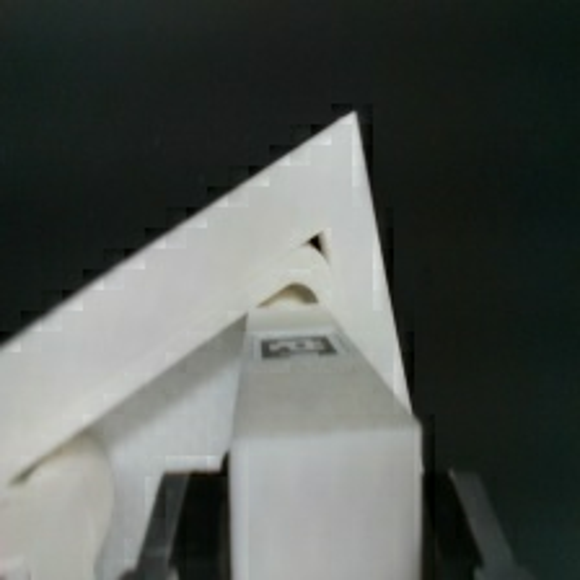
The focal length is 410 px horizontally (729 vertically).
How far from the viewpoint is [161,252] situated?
16.0 cm

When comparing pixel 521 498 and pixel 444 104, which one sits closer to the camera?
pixel 444 104

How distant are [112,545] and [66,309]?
0.077 metres

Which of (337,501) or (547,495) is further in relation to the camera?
(547,495)

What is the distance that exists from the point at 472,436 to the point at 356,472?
162mm

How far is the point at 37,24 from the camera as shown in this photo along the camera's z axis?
0.175 meters

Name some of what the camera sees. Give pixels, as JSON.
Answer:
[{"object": "white square leg", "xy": [324, 441]}]

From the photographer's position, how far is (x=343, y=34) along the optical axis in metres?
0.186

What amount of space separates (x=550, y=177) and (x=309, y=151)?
0.409 ft

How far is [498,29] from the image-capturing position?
0.628ft

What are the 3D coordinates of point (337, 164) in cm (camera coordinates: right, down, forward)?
(1.8, -2.7, 16.4)

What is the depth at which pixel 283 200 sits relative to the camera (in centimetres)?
16.4

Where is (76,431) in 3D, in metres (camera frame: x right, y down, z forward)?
(-0.087, 0.033, 0.165)

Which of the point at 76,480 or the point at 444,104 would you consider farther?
the point at 444,104

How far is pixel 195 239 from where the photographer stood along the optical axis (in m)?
0.161

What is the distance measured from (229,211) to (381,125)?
7.7cm

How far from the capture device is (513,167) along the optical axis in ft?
0.651

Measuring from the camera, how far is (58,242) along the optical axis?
0.184 metres
